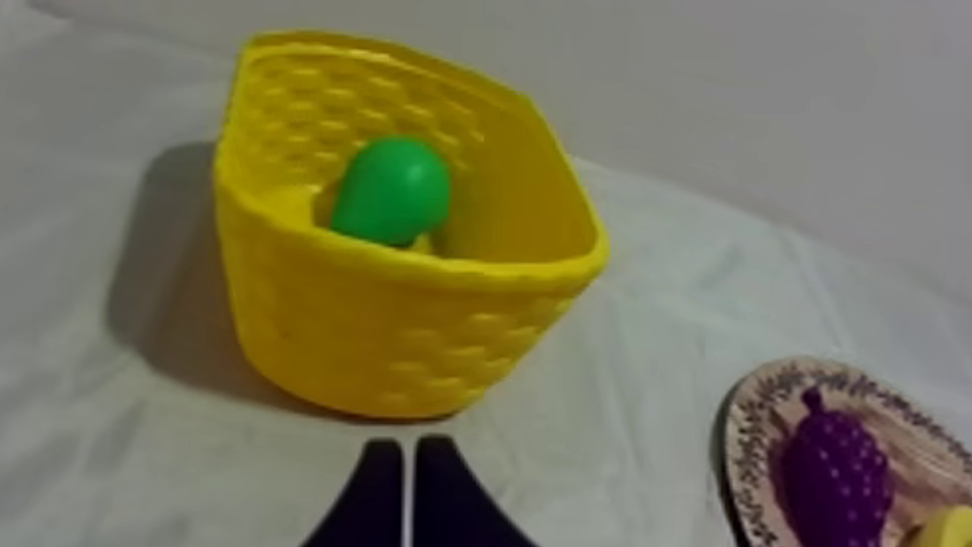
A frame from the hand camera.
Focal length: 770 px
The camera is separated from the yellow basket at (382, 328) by 32.4 cm.
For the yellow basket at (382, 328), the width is 16.6 cm.
